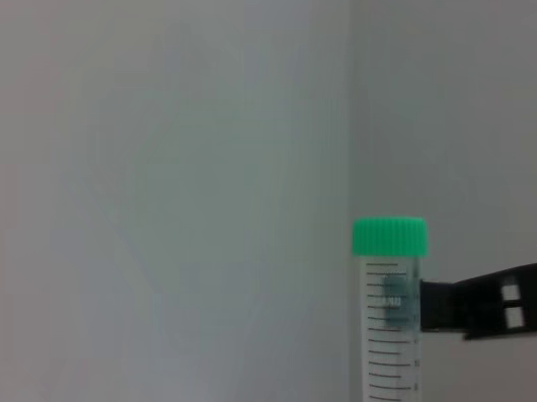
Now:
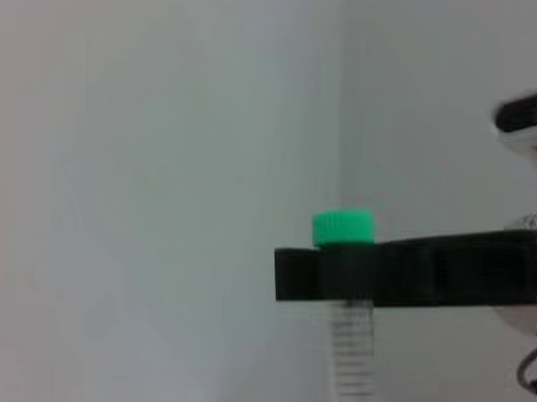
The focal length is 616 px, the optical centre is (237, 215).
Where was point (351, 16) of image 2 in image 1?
[357, 24]
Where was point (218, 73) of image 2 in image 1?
[225, 84]
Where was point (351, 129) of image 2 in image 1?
[359, 137]
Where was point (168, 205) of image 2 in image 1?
[177, 219]
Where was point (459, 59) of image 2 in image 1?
[468, 66]
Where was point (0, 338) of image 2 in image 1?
[8, 360]
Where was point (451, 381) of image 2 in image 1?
[464, 392]
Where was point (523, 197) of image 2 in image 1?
[535, 206]
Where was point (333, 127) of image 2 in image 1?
[341, 135]
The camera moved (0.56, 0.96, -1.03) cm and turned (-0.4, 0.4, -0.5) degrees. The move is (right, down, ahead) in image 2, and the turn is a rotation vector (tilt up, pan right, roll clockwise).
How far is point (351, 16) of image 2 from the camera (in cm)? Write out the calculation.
In image 1: (357, 24)
Lens distortion: small
Without the rotation = (357, 24) rotated by (0.4, -0.4, 0.5) degrees = (354, 21)
Disparity in y = 21 - 16 = 5 px, too small to triangulate
Depth by eye: about 102.6 cm
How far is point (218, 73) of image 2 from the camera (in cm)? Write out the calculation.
In image 1: (225, 84)
Lens distortion: small
Without the rotation = (225, 84) rotated by (0.4, -0.4, 0.5) degrees = (222, 79)
Disparity in y = 79 - 73 = 6 px, too small to triangulate
Depth by eye: about 74.0 cm
